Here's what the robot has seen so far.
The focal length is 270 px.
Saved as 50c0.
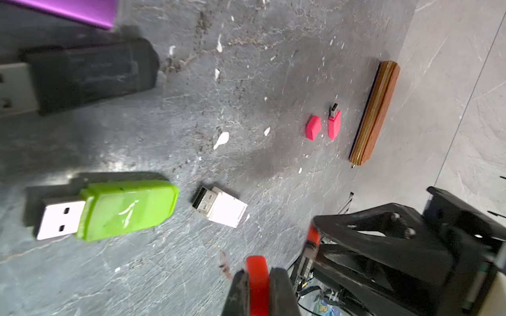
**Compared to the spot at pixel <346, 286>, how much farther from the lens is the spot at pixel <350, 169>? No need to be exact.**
42 centimetres

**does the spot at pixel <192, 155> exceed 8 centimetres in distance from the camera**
yes

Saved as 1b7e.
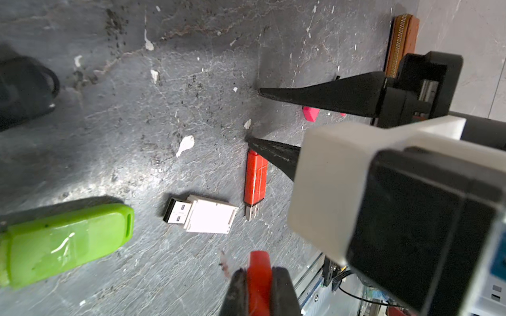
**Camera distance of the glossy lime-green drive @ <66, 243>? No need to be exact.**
10 centimetres

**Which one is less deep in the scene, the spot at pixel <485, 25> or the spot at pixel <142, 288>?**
the spot at pixel <142, 288>

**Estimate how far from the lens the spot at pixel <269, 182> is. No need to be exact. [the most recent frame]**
23 centimetres

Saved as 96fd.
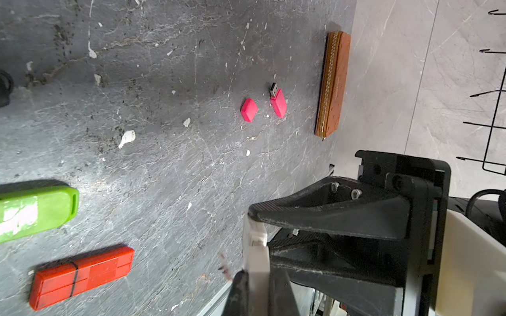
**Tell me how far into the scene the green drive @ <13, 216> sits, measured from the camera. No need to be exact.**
12 centimetres

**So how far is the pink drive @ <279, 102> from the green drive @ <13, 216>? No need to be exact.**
27 centimetres

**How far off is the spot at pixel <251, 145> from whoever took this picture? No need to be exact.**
32 centimetres

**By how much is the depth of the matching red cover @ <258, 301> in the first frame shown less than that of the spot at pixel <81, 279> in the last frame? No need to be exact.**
7 centimetres

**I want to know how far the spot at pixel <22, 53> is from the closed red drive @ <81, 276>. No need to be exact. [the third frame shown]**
11 centimetres

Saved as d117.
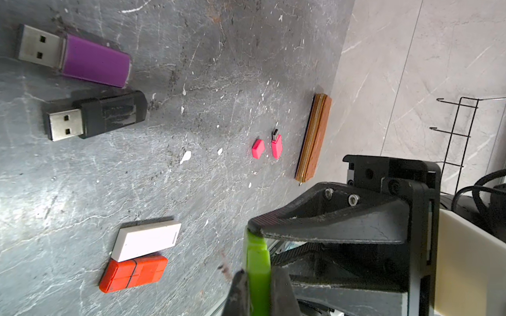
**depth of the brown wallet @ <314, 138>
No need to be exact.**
59 centimetres

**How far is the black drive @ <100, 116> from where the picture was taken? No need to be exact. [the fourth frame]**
13 centimetres

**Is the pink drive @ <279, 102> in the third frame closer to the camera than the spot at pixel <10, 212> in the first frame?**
no

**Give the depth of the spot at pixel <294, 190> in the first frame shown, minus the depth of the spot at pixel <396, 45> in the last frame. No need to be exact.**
-45 centimetres

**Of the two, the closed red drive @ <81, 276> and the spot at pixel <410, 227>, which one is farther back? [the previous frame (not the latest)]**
the closed red drive @ <81, 276>

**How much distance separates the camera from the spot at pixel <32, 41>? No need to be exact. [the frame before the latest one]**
12 centimetres

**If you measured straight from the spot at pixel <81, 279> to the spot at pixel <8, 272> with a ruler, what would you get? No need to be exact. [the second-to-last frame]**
3 centimetres

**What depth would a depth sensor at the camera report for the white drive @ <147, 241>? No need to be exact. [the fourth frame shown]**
19 centimetres

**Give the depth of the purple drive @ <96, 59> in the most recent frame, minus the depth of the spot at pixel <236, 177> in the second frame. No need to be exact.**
-7 centimetres

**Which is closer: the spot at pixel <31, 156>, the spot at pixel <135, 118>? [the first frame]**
the spot at pixel <31, 156>

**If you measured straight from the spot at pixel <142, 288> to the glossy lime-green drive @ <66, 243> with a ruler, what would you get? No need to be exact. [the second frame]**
6 centimetres

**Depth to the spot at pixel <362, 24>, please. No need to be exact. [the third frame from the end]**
31 centimetres

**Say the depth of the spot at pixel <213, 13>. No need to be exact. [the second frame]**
13 centimetres

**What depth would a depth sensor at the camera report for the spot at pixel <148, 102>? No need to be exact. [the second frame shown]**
12 centimetres

